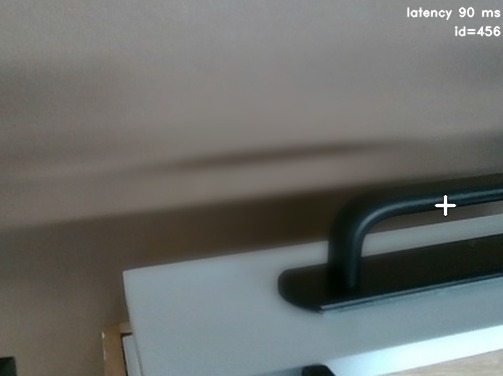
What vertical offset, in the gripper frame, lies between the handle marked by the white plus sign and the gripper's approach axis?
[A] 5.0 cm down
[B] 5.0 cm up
B
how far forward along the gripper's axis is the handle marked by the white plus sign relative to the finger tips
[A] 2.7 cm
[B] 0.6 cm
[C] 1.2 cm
A
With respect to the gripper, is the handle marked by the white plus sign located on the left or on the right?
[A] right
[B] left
A
